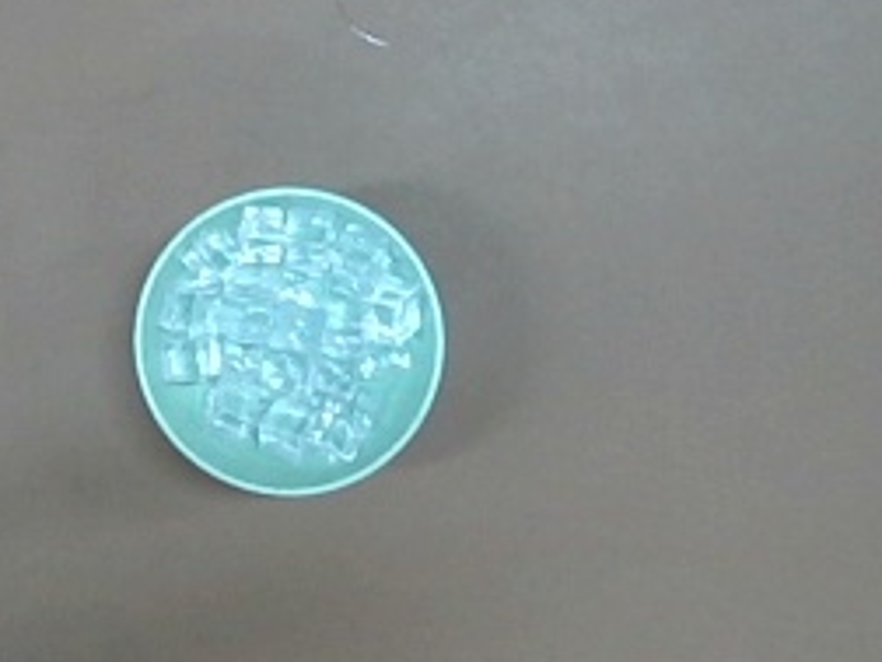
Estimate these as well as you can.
<question>Checking: how far is the pale green bowl from my camera right now?
(A) 23.5 inches
(B) 7.7 inches
(C) 13.5 inches</question>
<answer>(A) 23.5 inches</answer>
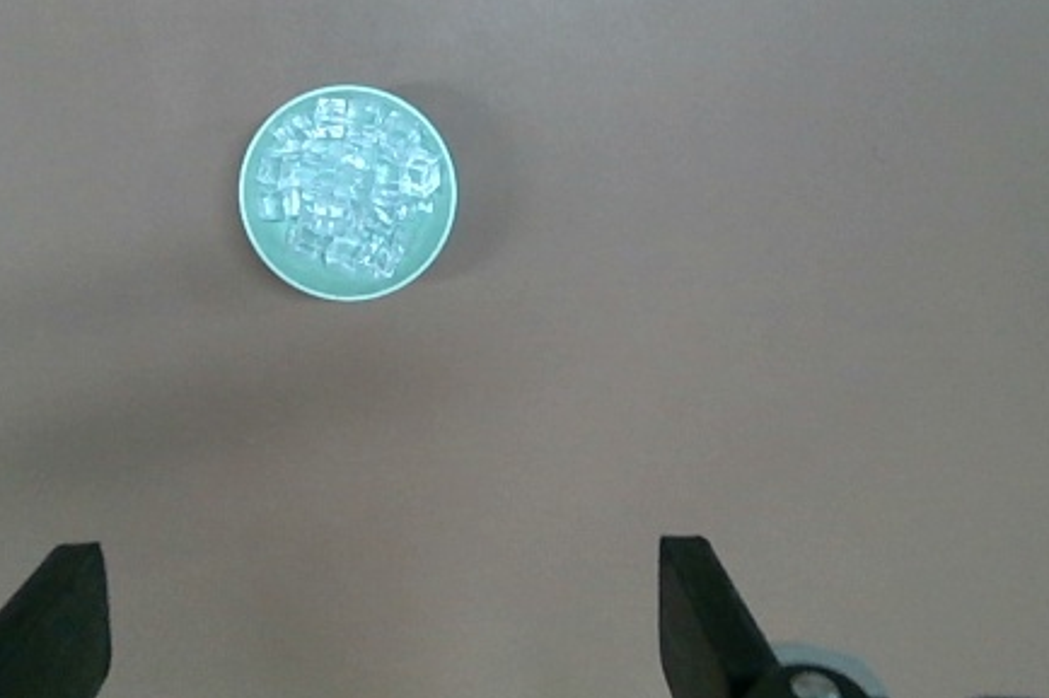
<question>Checking: how far is the pale green bowl from my camera right now?
(A) 11.3 inches
(B) 23.1 inches
(C) 47.2 inches</question>
<answer>(B) 23.1 inches</answer>
